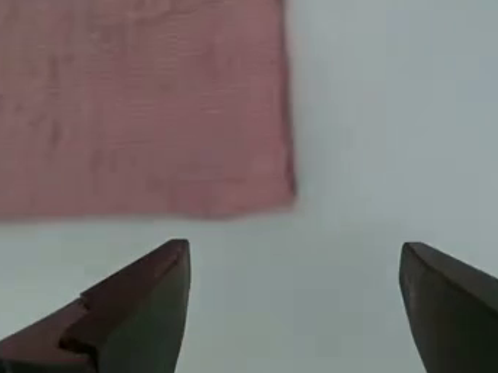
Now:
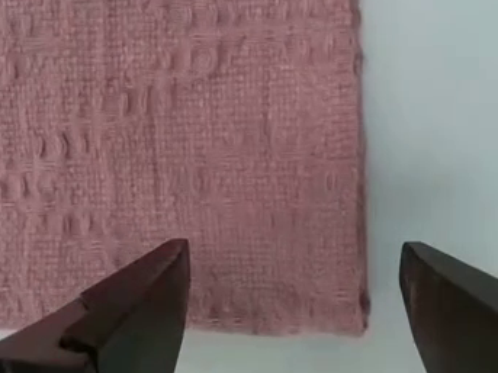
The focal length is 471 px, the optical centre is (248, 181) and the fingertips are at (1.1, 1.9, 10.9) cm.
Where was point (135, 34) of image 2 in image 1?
out of view
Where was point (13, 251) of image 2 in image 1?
[7, 157]
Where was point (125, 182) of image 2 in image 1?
[101, 99]
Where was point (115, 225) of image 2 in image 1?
[92, 133]
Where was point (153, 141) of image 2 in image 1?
[123, 66]
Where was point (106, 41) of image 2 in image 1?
out of view
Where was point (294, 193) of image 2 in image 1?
[233, 105]
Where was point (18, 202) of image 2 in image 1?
[11, 117]
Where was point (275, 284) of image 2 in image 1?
[217, 173]
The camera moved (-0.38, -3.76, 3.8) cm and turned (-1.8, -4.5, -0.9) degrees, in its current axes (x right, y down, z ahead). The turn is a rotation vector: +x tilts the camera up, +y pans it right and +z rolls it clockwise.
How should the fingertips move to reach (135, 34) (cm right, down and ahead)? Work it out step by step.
In image 1: out of view, so can't triangulate
Estimated depth ≈ 13.5 cm
Right of the camera = (x - centre x) * depth / focal length = (135 - 248) * 13.5 / 471 = -3.2 cm
Down from the camera = (y - centre y) * depth / focal length = (34 - 181) * 13.5 / 471 = -4.2 cm
From the fingertips = (right, down, depth) - fingertips = (-3.2, -4.2, 13.5) - (1.1, 1.9, 10.9) = (-4.3, -6.1, 2.6) cm
If I closed now, would that point be between the fingertips? no
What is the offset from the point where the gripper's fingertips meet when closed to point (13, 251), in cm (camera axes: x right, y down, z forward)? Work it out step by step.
In image 1: (7, 157)
Lens distortion: small
With the camera's turn undone = (7, 157) rotated by (1.8, 4.5, 0.9) degrees = (52, 140)
Parallax in y = 140 - 251 = -111 px
Pixels from centre = 140 - 181 = -41 px
Depth = (focal length * move down - pixels from centre * move ahead) / parallax = (471 * (-3.76) - (-41) * 3.8) / (-111) = (-1770.96 - (-155.8)) / (-111) = -1615.16 / (-111) = 14.6 cm
Right of the camera = (x - centre x) * depth / focal length = (13 - 248) * 14.6 / 471 = -7.3 cm
Down from the camera = (y - centre y) * depth / focal length = (251 - 181) * 14.6 / 471 = 2.2 cm
From the fingertips = (right, down, depth) - fingertips = (-7.3, 2.2, 14.6) - (1.1, 1.9, 10.9) = (-8.4, 0.3, 3.7) cm
If I closed now, would that point be between the fingertips? no
